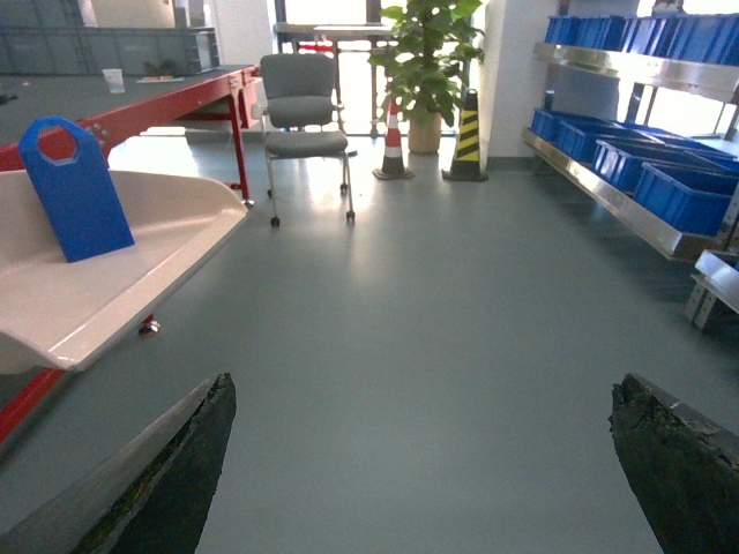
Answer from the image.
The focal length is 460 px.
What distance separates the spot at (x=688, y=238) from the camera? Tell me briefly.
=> Estimated at 1.68m.
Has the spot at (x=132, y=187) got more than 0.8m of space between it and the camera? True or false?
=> false
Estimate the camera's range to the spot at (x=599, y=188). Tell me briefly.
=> Maybe 2.27m.
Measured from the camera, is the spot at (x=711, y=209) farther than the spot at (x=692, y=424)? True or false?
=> true
